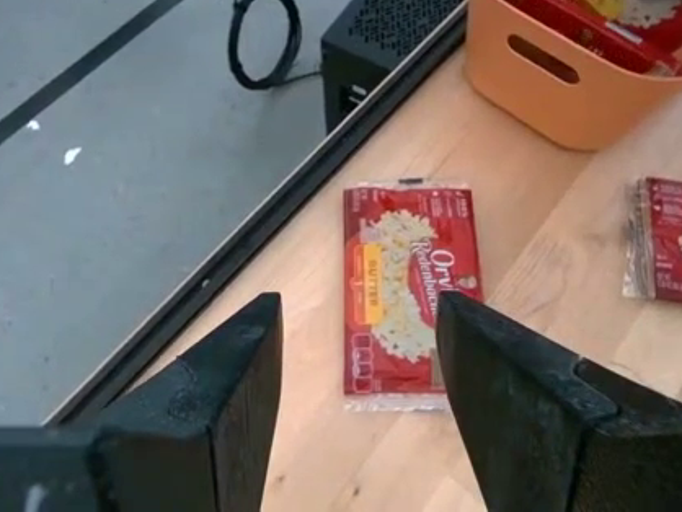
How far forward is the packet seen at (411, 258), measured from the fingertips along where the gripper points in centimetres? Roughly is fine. 27 centimetres
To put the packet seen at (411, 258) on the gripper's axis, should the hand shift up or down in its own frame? Down
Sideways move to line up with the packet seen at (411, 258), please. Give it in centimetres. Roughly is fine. Right by 6 centimetres
